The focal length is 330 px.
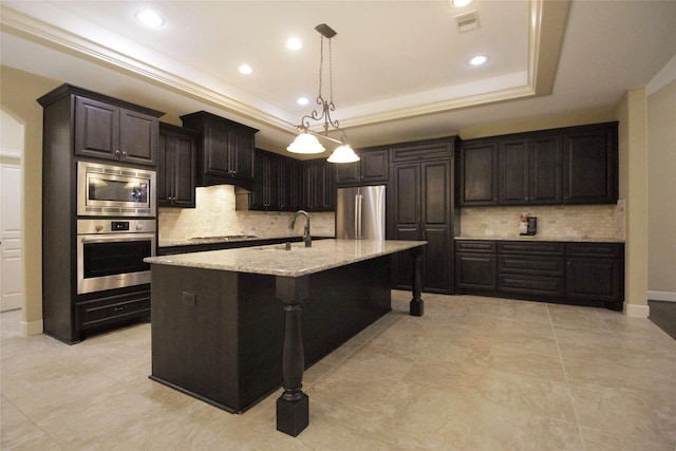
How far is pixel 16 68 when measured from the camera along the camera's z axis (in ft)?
10.1

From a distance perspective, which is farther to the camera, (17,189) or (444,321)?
(17,189)

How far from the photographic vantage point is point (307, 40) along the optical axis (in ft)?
10.3

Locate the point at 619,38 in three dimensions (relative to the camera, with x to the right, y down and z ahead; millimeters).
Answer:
(2283, -1517, 2664)

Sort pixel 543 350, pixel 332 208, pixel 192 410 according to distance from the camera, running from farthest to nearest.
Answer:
1. pixel 332 208
2. pixel 543 350
3. pixel 192 410

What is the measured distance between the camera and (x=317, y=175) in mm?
6258

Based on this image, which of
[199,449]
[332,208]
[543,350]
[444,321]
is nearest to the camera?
[199,449]

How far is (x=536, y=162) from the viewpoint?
15.3 ft

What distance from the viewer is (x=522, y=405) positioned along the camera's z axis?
6.42 feet

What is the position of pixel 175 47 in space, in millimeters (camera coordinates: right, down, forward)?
(-1587, -1747, 3215)

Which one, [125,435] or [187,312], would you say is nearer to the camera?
[125,435]

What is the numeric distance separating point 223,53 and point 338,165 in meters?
2.85

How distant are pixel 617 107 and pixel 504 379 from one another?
4015mm

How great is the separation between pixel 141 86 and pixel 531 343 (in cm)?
462

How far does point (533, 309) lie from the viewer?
411 centimetres

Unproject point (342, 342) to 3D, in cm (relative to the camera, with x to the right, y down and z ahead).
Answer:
(4, 106, 298)

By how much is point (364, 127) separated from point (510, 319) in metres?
3.32

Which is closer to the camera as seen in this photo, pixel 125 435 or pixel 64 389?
pixel 125 435

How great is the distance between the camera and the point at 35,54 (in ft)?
9.26

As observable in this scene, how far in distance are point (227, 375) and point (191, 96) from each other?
10.4ft

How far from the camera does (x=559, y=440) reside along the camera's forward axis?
1.63m

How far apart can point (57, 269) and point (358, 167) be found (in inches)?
165

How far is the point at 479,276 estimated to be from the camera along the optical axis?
479 cm
